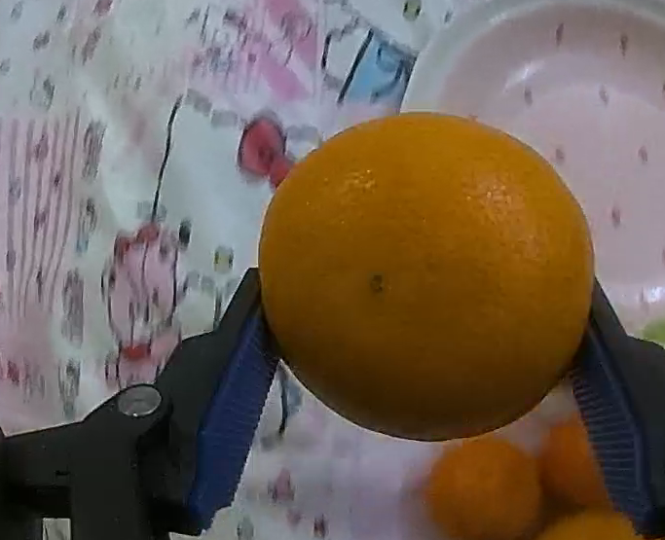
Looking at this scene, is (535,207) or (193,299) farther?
(193,299)

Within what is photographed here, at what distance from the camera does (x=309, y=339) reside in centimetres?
9.8

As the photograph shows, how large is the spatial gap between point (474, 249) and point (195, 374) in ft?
0.15

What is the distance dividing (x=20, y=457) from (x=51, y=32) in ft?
0.92

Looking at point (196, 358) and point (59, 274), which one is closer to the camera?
point (196, 358)

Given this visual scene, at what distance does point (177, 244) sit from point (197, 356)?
0.14 meters

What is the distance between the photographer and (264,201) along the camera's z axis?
0.24 metres

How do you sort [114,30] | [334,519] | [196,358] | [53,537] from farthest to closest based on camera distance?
[114,30] > [53,537] > [334,519] > [196,358]

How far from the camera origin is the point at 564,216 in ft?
0.31

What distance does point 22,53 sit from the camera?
27.9 cm

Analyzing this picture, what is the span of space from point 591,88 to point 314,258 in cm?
23.1

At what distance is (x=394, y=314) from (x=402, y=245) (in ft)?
0.04

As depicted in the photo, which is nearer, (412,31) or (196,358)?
(196,358)

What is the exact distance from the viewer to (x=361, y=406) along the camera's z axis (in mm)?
100

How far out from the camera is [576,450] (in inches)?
7.89

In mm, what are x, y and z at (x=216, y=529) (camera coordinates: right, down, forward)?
(-45, 98, 207)

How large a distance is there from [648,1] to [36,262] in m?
0.33

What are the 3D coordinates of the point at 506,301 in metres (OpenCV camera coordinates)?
(0.026, 0.005, 0.089)

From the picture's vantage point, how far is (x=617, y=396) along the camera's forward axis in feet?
0.26

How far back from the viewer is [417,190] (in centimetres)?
9.1

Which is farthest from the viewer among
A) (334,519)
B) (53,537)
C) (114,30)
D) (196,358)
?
(114,30)

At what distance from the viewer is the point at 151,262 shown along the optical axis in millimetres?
232

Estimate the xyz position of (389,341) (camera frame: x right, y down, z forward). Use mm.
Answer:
(9, 11, 92)
